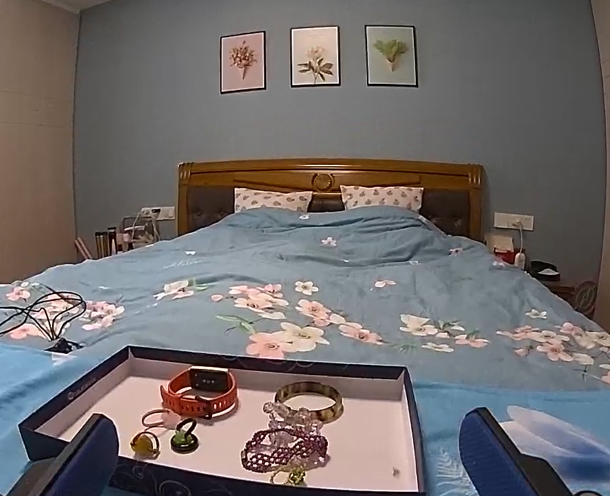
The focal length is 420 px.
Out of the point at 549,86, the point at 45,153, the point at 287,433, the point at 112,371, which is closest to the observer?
the point at 287,433

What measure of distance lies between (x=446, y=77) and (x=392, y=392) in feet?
7.546

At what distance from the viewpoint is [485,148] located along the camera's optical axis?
7.367 ft

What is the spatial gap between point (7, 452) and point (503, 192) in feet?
8.197

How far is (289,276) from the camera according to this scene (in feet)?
3.655

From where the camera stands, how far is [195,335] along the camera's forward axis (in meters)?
0.657

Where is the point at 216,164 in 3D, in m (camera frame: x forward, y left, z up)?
(2.506, 0.533, 0.516)

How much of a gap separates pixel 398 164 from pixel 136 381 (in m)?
2.093

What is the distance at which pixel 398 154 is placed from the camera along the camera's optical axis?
92.51 inches

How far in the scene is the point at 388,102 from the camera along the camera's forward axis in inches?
91.15

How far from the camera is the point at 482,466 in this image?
0.088 meters

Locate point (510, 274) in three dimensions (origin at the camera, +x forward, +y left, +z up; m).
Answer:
(1.305, -0.696, -0.073)

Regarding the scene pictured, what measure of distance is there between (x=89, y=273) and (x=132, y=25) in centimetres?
216.2

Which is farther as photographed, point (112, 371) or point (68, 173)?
point (68, 173)

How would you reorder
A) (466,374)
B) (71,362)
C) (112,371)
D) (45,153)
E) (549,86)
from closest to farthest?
1. (112,371)
2. (71,362)
3. (466,374)
4. (549,86)
5. (45,153)

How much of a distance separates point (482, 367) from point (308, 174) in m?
1.881

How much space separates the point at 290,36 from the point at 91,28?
1566mm

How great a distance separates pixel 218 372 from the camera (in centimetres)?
38.4

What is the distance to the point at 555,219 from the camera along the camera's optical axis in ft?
7.261

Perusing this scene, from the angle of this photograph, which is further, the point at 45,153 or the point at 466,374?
the point at 45,153

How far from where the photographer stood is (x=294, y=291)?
100.2cm

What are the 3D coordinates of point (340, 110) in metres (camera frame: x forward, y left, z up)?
(2.377, -0.211, 0.804)

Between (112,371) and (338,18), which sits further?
(338,18)
